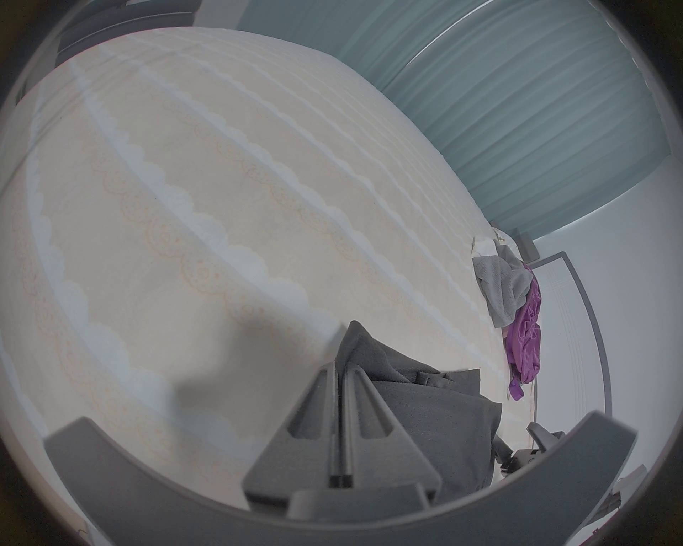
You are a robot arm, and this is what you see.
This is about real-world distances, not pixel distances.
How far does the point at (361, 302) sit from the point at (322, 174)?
0.119 m
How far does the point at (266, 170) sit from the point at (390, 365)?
0.165 m
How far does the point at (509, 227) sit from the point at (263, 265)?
1.882 m
